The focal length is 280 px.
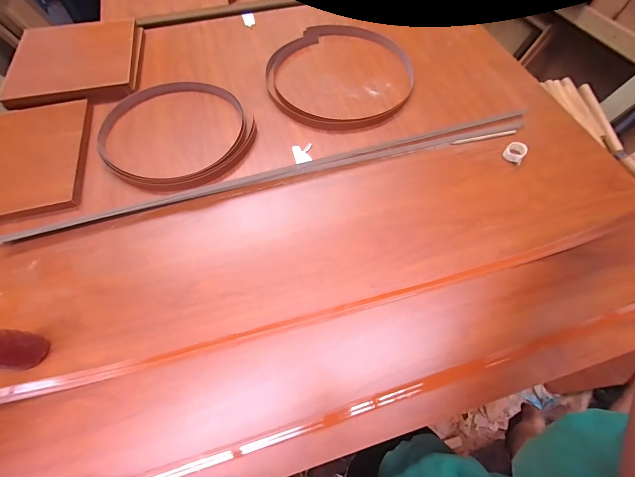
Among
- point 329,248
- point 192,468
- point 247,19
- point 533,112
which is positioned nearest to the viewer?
point 192,468

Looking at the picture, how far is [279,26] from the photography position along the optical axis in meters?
0.824

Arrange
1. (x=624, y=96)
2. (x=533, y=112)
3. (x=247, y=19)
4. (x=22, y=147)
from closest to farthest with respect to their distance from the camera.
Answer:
(x=22, y=147) < (x=533, y=112) < (x=247, y=19) < (x=624, y=96)

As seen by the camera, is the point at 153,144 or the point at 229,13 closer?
the point at 153,144

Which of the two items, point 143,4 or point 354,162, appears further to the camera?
point 143,4

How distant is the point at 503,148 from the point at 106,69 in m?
1.050

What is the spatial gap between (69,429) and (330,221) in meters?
0.530

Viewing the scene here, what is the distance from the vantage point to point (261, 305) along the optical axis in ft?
1.620

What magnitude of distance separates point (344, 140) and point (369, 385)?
1.605ft

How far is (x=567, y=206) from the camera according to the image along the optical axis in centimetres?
60.5

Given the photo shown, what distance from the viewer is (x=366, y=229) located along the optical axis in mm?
562

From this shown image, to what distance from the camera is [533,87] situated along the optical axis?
0.756 meters

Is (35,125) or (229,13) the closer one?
(35,125)

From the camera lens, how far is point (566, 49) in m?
1.467

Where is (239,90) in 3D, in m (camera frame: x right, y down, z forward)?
(-0.192, -0.366, 0.697)

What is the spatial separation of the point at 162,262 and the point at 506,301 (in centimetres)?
62.7

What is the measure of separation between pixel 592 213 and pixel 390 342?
51.7cm

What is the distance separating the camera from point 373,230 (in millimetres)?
560

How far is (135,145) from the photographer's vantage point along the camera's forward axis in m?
0.611

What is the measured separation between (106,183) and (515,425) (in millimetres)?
874

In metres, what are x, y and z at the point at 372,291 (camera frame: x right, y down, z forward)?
(0.099, 0.095, 0.507)

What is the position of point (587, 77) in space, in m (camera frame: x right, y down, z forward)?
(1.347, -0.803, 1.408)

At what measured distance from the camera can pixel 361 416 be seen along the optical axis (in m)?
0.428
